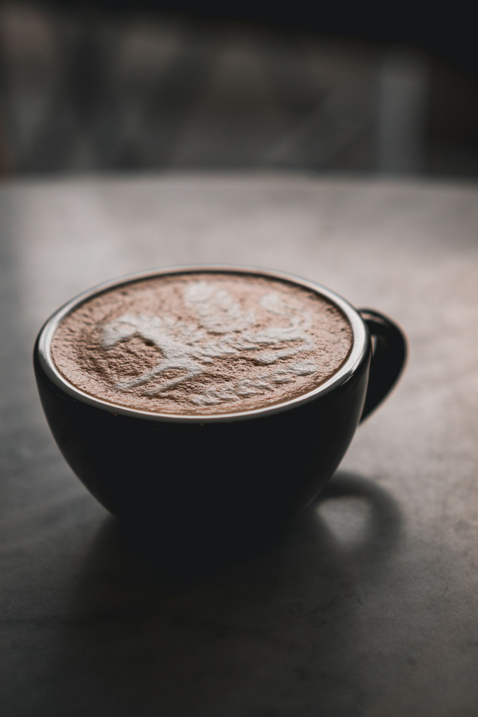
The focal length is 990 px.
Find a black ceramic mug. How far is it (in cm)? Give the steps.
Position in the image: (217, 447)
Edges: (68, 461), (389, 389)
Size in pixels = √((389 − 68)² + (461 − 389)²) = 329 px
Real size ≈ 9.8 cm
Depth = focal length × real size ÷ size in pixels = 990 × 9.8 ÷ 329 = 29.5 cm
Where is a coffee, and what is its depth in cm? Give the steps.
Position in the image: (202, 342)
Edges: (51, 348), (350, 338)
Size in pixels = √((350 − 51)² + (348 − 338)²) = 299 px
Real size ≈ 9.9 cm
Depth = focal length × real size ÷ size in pixels = 990 × 9.9 ÷ 299 = 32.8 cm
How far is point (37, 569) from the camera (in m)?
0.318
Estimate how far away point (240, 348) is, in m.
0.322
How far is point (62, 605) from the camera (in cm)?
30.3
